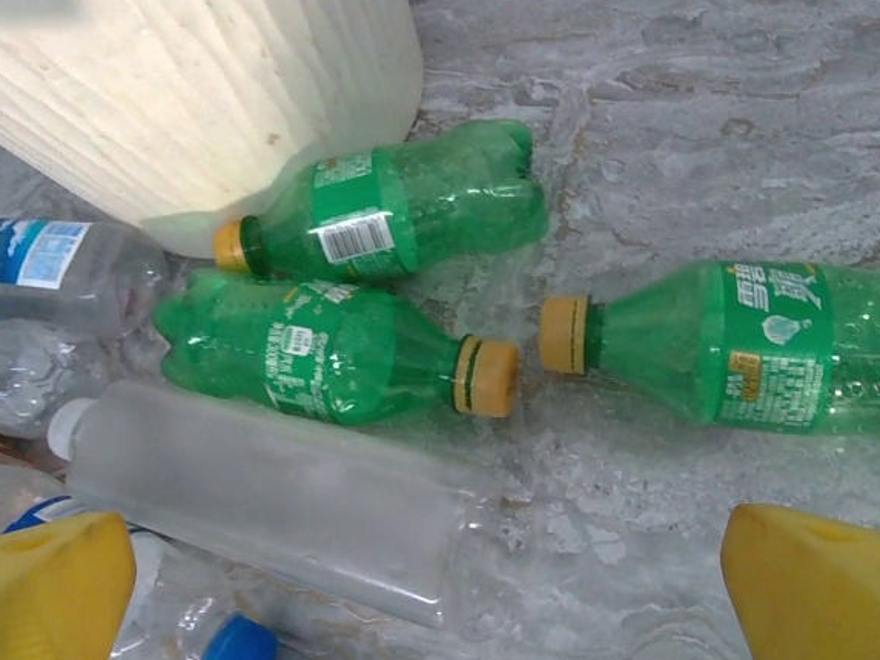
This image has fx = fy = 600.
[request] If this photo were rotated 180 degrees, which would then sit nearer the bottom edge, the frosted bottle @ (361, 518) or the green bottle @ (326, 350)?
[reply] the green bottle
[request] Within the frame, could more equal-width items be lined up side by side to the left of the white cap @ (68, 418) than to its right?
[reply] no
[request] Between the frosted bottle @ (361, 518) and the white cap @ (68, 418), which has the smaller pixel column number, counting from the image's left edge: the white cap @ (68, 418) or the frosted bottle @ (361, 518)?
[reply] the white cap
